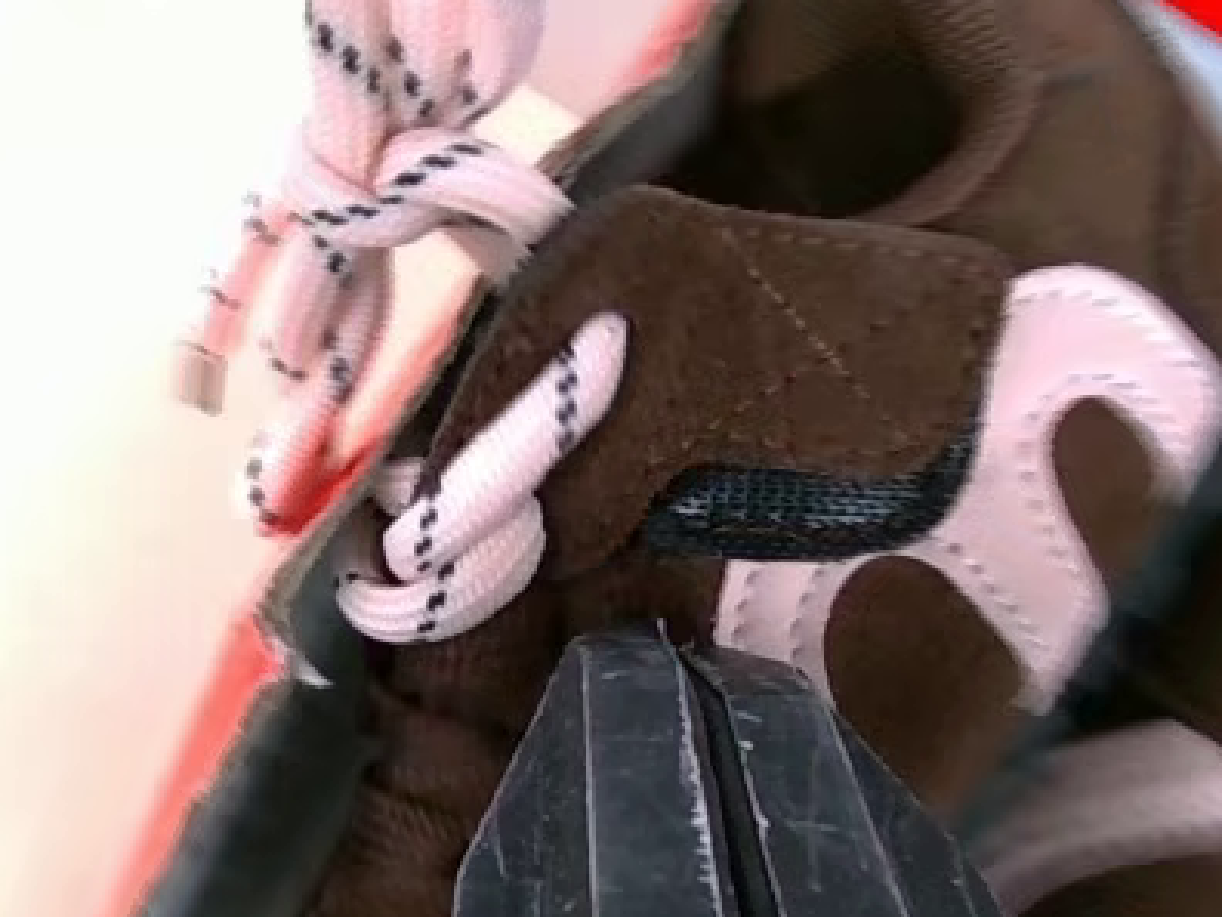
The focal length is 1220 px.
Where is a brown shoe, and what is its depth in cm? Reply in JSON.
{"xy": [945, 331], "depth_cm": 9.8}
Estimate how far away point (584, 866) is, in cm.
6.6
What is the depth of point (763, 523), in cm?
10.3
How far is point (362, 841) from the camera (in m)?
0.100
